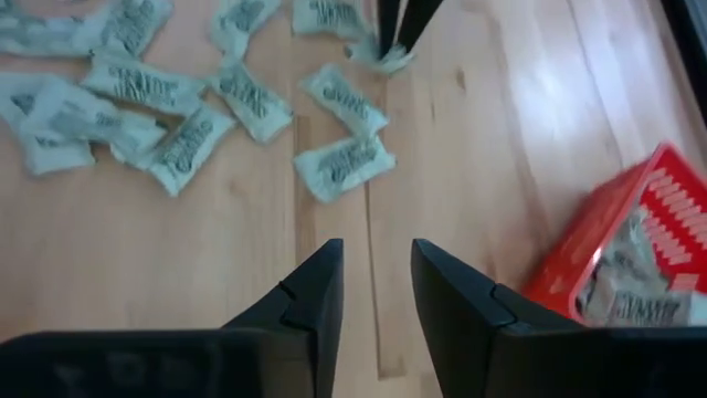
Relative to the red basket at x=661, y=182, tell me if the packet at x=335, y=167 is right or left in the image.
left
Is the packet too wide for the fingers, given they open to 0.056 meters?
no
